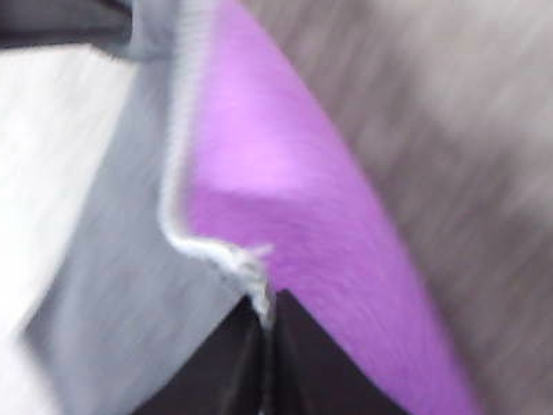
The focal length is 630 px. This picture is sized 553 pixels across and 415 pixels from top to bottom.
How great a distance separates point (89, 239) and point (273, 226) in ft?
0.56

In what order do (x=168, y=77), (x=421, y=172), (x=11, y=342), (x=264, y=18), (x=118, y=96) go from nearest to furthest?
(x=421, y=172) → (x=264, y=18) → (x=168, y=77) → (x=118, y=96) → (x=11, y=342)

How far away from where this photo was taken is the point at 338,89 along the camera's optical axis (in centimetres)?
18.2

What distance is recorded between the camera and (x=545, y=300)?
0.13m

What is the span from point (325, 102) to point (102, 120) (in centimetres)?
15.9

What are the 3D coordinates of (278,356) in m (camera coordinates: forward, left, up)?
(0.107, 0.000, -0.025)

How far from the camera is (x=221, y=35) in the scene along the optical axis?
0.571ft

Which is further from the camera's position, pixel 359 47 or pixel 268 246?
pixel 359 47

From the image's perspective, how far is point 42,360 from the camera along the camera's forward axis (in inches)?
12.26

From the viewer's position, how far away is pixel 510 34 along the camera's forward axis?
0.464 feet

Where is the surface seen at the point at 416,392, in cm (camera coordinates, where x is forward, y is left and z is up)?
(13.3, -2.9, -3.8)

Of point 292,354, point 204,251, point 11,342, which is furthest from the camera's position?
point 11,342

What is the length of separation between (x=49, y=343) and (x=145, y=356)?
0.09m

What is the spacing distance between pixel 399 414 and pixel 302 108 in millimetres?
96

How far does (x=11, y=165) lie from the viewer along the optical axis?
408 millimetres

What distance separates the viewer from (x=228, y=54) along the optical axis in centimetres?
17.1

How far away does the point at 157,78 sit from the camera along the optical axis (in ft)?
0.86

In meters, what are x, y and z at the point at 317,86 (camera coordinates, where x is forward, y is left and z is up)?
(0.189, -0.012, 0.037)

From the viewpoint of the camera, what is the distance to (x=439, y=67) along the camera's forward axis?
0.15 meters

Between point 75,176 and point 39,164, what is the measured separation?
0.188 ft

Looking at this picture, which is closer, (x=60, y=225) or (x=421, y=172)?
(x=421, y=172)

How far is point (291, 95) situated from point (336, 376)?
9.1cm

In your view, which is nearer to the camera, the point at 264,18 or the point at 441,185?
the point at 441,185
